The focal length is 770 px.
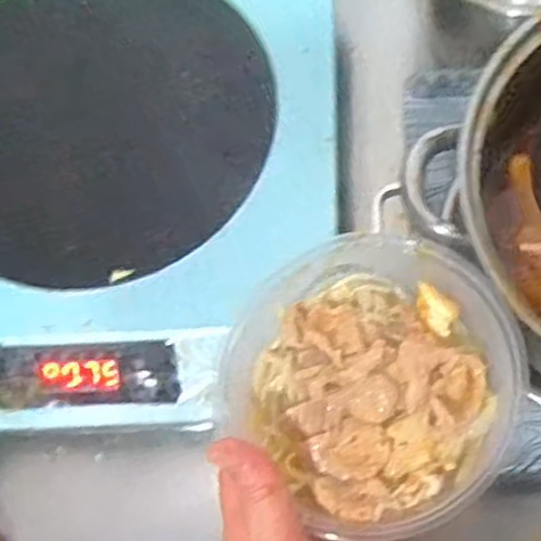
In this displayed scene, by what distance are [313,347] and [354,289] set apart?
36mm

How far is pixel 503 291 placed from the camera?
36.1 centimetres

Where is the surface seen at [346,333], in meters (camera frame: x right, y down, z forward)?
(0.037, 0.031, 0.376)

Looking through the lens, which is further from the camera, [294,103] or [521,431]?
[294,103]

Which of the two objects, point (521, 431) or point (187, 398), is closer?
point (521, 431)

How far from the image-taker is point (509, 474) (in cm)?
42.9

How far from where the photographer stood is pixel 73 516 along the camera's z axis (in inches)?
20.84

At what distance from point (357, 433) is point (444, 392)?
4.6 cm

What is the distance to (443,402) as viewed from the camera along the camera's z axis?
1.162 feet

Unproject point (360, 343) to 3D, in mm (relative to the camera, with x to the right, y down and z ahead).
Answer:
(44, 36, 376)

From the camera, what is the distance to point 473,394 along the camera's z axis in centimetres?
35.8

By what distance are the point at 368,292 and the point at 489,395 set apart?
7.9cm

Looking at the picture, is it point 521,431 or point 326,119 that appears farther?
point 326,119

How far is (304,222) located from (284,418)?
0.172m

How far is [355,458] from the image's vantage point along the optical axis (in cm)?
34.8

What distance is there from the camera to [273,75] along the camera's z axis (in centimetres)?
55.9

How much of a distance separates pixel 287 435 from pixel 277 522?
0.194 ft

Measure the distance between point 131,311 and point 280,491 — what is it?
217 millimetres

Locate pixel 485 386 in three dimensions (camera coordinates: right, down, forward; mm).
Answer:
(104, 56, 360)

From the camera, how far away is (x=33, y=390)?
0.520 metres

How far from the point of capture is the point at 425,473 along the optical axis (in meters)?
0.349
